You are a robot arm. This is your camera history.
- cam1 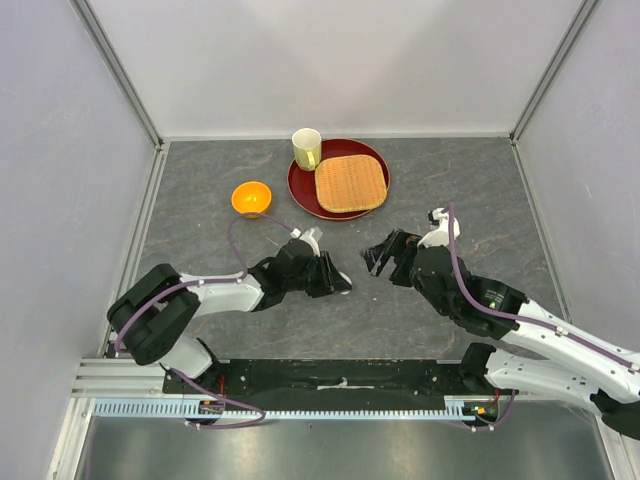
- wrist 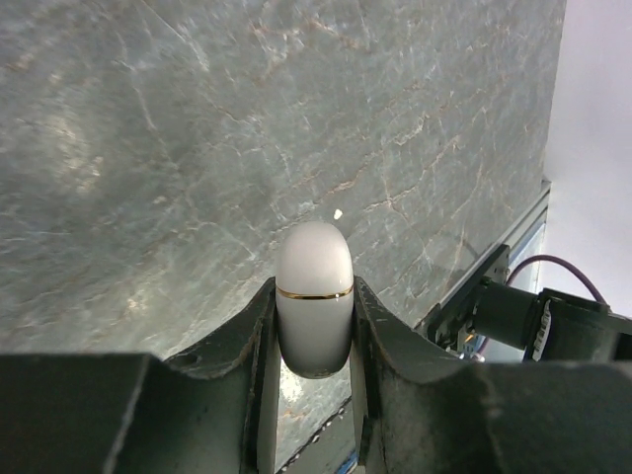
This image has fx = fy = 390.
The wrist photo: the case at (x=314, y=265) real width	0.8 inches
